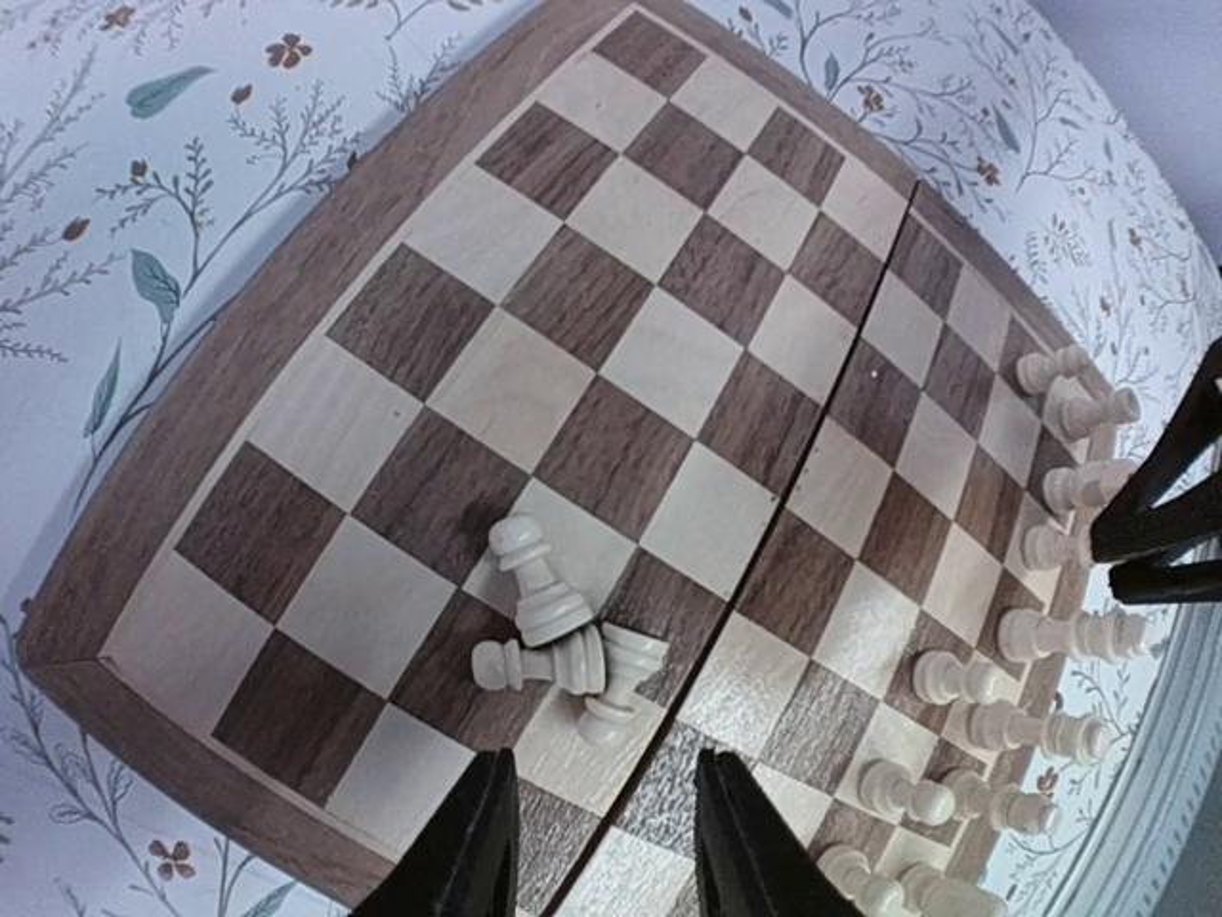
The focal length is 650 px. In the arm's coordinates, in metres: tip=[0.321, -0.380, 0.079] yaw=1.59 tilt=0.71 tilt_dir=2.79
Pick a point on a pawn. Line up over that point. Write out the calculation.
Pawn: pixel (554, 610)
Spot straight below the gripper: (545, 720)
Offset right in the picture ≈ 0.000 m
Offset up in the picture ≈ 0.026 m
Picture right, in the arm's axes = (cos(yaw), sin(yaw)) = (cos(1.59), sin(1.59)) = (-0.019, 1.000)
Picture up, in the arm's axes = (-sin(yaw), cos(yaw)) = (-1.000, -0.019)
Move = offset right · picture right + offset up · picture up = 0.000 · (-0.019, 1.000) + 0.026 · (-1.000, -0.019) = (-0.026, 0.000) m
New position = tip + move = (0.321, -0.380) + (-0.026, 0.000) = (0.295, -0.380) m
Distance to move = √((-0.026)² + 0.000²) = 0.026 m
Lined up to begin with (within 0.02 m)? 0.026 ≥ 0.02, so no
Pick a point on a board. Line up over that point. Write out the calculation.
Board: pixel (676, 325)
Spot straight below the gripper: (545, 720)
Offset right in the picture ≈ 0.034 m
Offset up in the picture ≈ 0.098 m
Picture right, in the arm's axes = (cos(yaw), sin(yaw)) = (cos(1.59), sin(1.59)) = (-0.019, 1.000)
Picture up, in the arm's axes = (-sin(yaw), cos(yaw)) = (-1.000, -0.019)
Move = offset right · picture right + offset up · picture up = 0.034 · (-0.019, 1.000) + 0.098 · (-1.000, -0.019) = (-0.099, 0.032) m
New position = tip + move = (0.321, -0.380) + (-0.099, 0.032) = (0.222, -0.348) m
Distance to move = √((-0.099)² + 0.032²) = 0.104 m
Lined up to begin with (within 0.02 m)? 0.104 ≥ 0.02, so no
